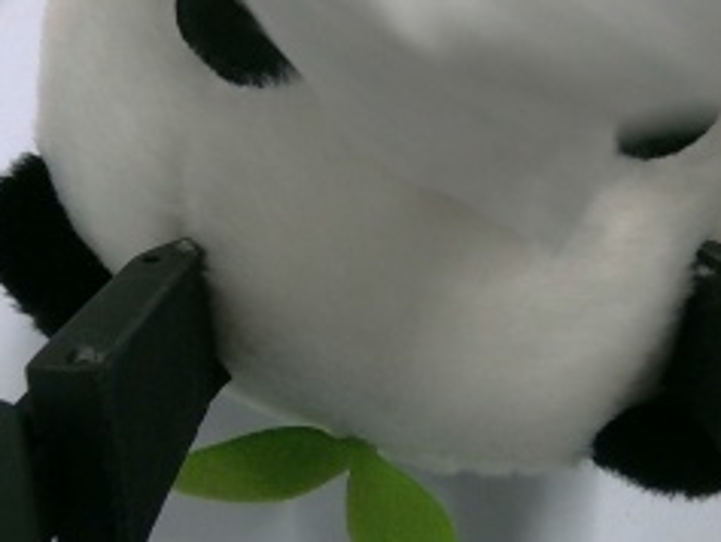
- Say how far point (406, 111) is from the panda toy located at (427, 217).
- 14 mm
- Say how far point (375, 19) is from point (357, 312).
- 42 mm
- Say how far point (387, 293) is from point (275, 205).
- 21 mm
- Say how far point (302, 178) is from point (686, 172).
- 49 mm
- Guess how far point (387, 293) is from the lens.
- 93 mm
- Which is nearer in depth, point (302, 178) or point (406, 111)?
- point (406, 111)
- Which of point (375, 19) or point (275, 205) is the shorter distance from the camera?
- point (375, 19)
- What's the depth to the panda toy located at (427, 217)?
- 78 mm
